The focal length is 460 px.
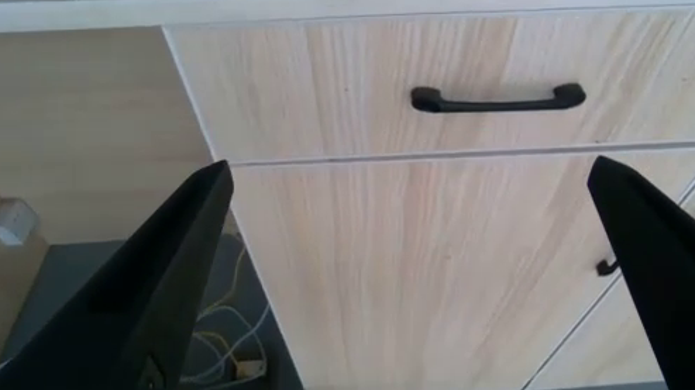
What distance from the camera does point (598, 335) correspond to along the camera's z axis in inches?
30.13

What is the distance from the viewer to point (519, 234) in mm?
524

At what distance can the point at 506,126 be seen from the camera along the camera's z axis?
1.261 ft

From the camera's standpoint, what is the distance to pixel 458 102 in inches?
13.50

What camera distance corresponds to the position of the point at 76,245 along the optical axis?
1.287 meters

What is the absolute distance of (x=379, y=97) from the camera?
1.158ft

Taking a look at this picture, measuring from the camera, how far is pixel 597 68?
1.108 feet

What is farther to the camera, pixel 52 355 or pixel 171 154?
pixel 171 154

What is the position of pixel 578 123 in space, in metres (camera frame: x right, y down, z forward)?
(0.198, -0.061, 0.388)

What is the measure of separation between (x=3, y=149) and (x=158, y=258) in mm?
1201

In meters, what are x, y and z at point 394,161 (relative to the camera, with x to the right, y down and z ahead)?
(0.041, -0.029, 0.418)

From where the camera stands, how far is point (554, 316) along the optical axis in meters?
0.700

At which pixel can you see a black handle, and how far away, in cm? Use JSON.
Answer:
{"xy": [499, 106], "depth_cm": 34.4}

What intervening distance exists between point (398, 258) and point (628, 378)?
0.755 m

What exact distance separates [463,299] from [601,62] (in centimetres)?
38.9

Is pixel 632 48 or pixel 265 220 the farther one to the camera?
pixel 265 220

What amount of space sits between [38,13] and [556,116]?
36.6 centimetres

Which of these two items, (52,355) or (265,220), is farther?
(265,220)
